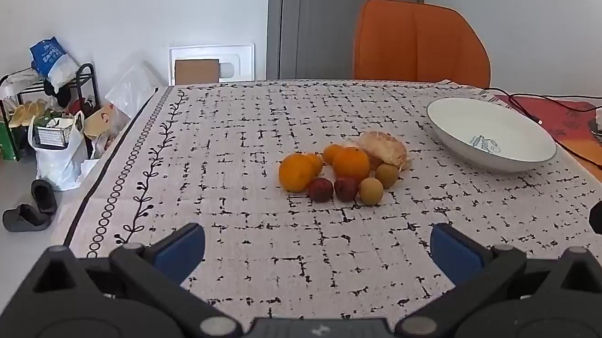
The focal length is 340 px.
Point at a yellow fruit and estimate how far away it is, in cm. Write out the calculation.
Position in the image: (295, 168)
Opposite edges: (282, 186), (309, 159)
Size in pixels = sqrt((309 - 282)^2 + (186 - 159)^2) = 38 px
Actual size: about 3.9 cm
Depth = focal length * actual size / size in pixels = 340 * 3.9 / 38 = 34.9 cm
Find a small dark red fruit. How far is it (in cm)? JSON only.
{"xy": [318, 189], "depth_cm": 33.8}
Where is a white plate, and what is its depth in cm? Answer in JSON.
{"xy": [490, 135], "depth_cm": 49.9}
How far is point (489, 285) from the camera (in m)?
0.070
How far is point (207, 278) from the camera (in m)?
0.241
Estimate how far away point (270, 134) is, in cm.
45.0
